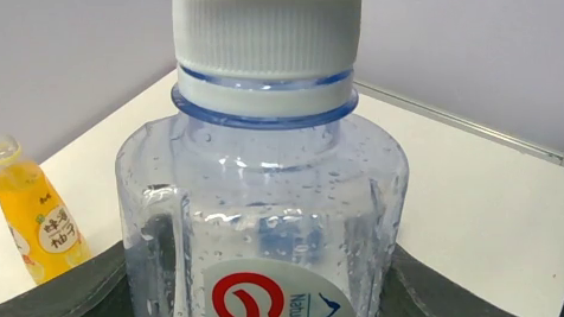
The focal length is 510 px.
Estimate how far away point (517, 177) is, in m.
0.721
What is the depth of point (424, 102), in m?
0.882
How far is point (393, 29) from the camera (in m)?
0.844
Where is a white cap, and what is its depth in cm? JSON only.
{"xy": [266, 30], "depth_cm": 7.3}
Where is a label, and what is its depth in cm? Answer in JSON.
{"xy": [280, 315], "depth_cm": 8.0}
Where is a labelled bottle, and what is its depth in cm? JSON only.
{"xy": [50, 242], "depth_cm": 52.3}
